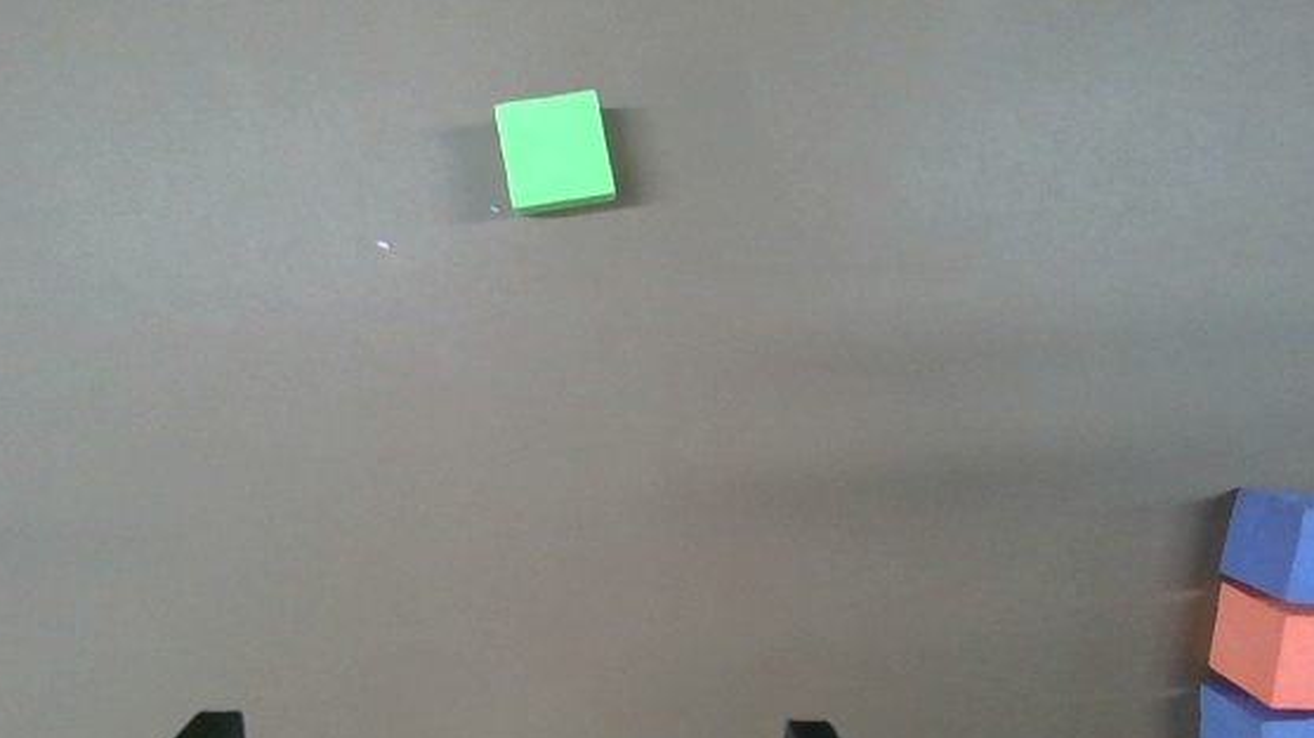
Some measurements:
the green cube est. width: 5.8 centimetres
d(the orange block at (1265, 644), the purple block at (1270, 552)): 6.0 centimetres
